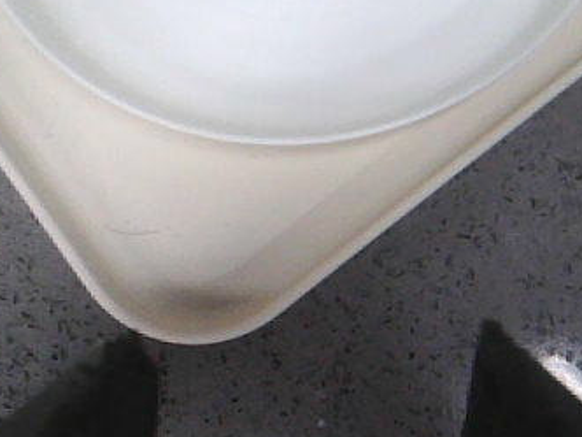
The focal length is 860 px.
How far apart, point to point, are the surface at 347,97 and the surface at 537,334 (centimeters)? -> 7.9cm
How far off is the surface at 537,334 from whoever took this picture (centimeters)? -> 21.8cm
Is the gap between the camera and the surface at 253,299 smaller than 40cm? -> yes
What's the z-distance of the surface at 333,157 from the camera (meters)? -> 0.232m
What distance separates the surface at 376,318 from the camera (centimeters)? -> 22.3cm
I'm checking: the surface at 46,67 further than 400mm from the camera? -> no
